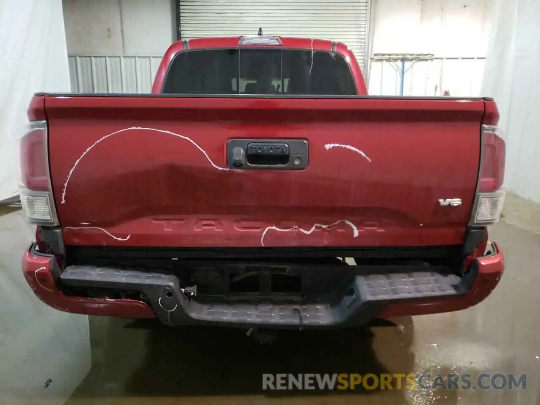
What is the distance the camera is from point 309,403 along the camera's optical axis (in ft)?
6.93

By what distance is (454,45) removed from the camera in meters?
8.75

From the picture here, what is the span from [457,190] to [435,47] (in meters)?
8.28

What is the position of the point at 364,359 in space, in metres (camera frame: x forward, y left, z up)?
(2.48, -0.60, -1.00)

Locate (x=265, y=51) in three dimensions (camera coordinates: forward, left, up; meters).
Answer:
(3.15, 0.03, 1.22)

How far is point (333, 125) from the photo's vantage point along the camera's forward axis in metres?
1.73

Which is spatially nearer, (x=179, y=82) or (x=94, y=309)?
(x=94, y=309)

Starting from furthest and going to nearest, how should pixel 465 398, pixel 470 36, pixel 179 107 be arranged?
pixel 470 36 → pixel 465 398 → pixel 179 107

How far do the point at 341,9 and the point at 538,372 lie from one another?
8.27 metres

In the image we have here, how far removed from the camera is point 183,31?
354 inches

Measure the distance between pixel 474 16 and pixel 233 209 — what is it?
9302 mm

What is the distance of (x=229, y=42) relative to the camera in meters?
3.16

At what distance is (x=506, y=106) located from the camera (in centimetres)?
680

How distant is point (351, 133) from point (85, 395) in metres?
1.98

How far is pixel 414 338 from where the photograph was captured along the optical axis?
8.90 ft

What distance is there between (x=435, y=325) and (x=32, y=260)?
265cm

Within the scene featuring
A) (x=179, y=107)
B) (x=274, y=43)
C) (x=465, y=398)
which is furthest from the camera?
(x=274, y=43)

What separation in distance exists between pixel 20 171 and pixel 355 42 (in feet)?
27.8

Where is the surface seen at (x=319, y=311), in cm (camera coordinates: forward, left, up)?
(188, -24, -53)

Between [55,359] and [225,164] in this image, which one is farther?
[55,359]

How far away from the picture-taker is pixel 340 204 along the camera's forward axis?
1794 mm

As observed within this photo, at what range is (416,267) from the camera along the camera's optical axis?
6.39ft

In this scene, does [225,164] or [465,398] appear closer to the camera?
[225,164]
